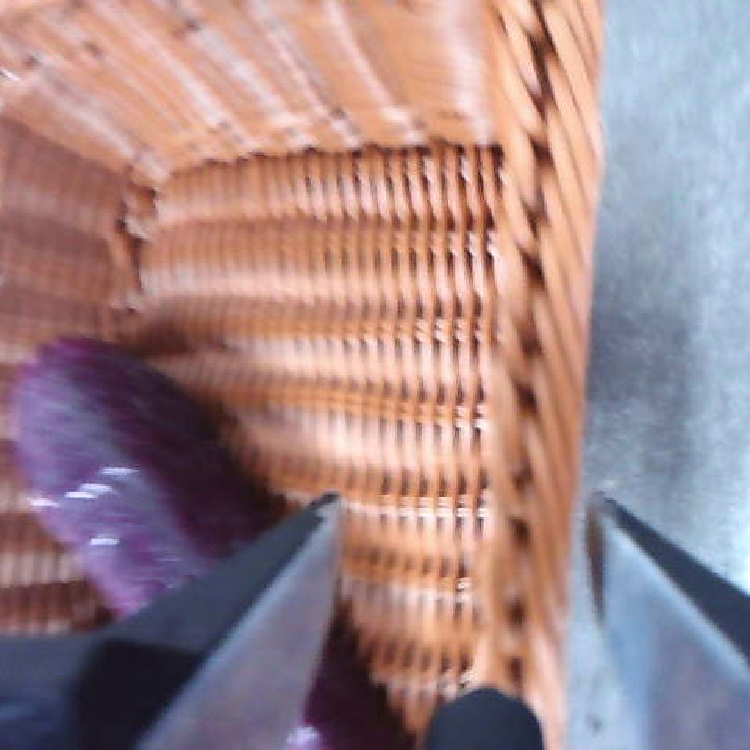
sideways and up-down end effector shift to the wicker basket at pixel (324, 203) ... 4 cm to the left and 4 cm up
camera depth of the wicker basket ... 20 cm
